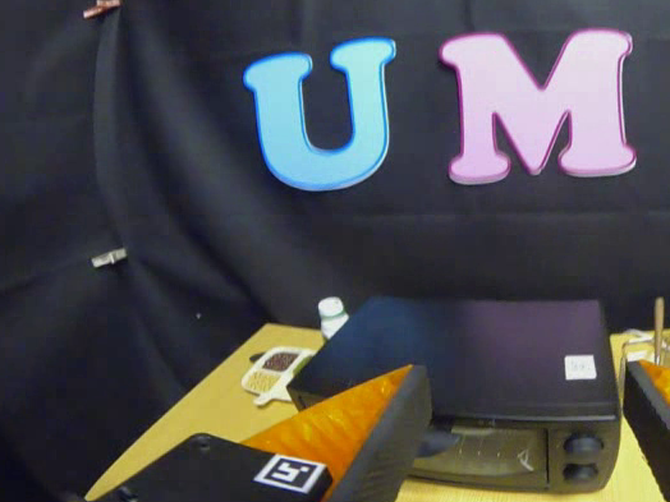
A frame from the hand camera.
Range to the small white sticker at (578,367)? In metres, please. 0.337
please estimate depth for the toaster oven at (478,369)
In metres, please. 0.382
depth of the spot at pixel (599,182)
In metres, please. 0.699
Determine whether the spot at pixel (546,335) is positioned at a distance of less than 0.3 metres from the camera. no
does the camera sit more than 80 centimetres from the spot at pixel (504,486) no
